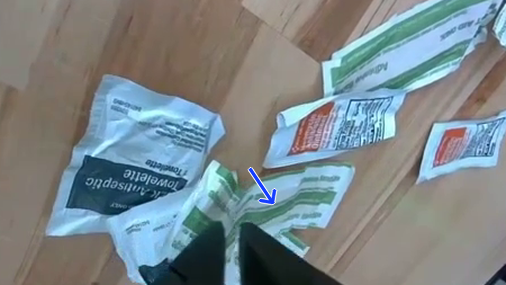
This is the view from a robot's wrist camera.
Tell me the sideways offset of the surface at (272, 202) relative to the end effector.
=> Around 1.9 cm to the right.
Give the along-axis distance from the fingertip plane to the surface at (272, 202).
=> Approx. 4.3 cm.
